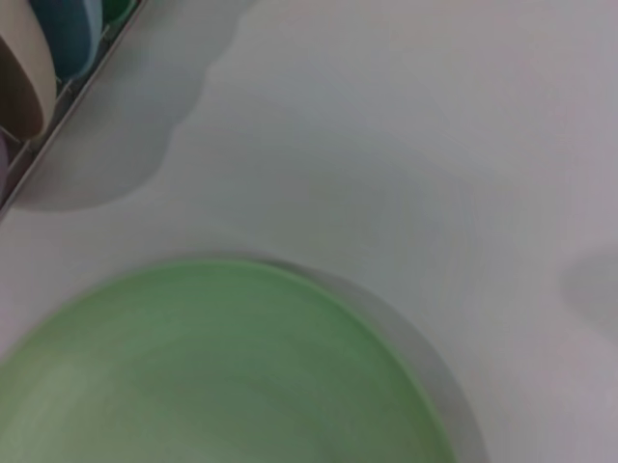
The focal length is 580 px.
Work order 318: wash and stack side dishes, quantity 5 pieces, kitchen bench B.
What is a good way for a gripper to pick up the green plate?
Pinch it by the edge
Less than 16 cm from the camera: is that where point [82, 356] is? True or false?
False.
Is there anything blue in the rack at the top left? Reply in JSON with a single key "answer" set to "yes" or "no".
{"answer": "yes"}
Estimate depth: the plate at [222, 372].
24.1 cm.
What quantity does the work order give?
5 pieces
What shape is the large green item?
Round
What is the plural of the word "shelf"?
The plural of "shelf" is "shelves".
Need depth of point [501, 180] from the camera.
26.0 cm.
